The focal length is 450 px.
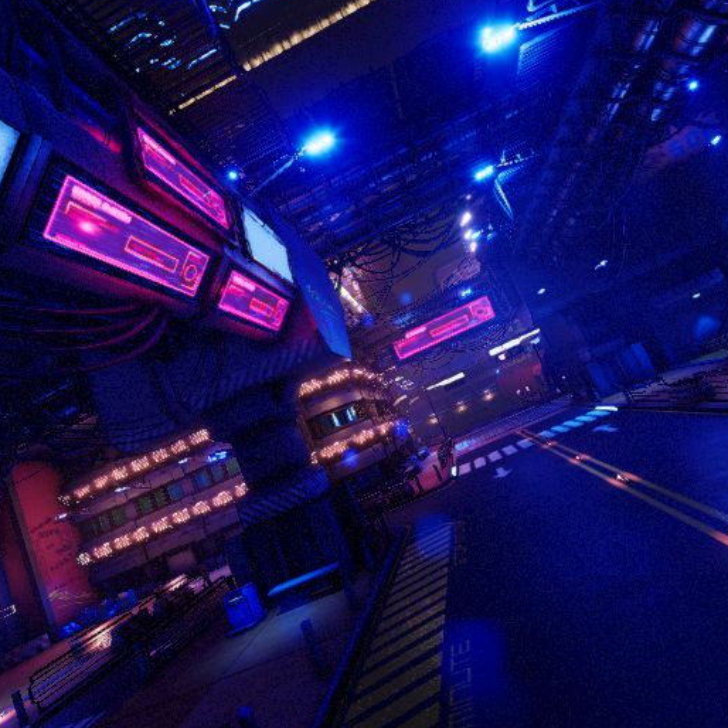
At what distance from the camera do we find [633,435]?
18219 millimetres

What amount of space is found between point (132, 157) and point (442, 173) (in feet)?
67.4

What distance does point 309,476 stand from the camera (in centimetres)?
1731

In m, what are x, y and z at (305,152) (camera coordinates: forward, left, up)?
(24.07, 3.03, 11.13)

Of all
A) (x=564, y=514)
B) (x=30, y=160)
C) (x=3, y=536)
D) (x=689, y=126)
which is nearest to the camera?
(x=30, y=160)

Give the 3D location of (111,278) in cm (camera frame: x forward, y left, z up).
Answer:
(828, 448, 152)

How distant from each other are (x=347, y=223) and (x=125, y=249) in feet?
62.7

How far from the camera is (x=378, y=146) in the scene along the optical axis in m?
25.1

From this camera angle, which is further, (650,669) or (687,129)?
(687,129)

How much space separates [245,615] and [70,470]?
2895cm

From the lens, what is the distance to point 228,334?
1650 cm

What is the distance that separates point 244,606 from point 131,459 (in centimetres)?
2413

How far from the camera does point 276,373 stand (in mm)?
16696

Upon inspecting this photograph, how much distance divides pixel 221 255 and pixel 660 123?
16.6 m

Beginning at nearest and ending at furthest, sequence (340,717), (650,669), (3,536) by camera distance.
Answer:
(650,669), (340,717), (3,536)

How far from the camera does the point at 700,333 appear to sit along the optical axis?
3129 cm

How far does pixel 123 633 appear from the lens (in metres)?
20.1

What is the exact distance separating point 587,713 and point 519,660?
169cm

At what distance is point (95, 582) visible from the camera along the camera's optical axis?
1356 inches

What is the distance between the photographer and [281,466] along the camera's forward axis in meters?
17.0

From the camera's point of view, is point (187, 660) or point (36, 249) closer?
point (36, 249)

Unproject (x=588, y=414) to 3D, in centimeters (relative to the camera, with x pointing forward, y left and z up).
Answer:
(2921, -1484, -332)

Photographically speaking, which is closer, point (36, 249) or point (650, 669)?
point (650, 669)
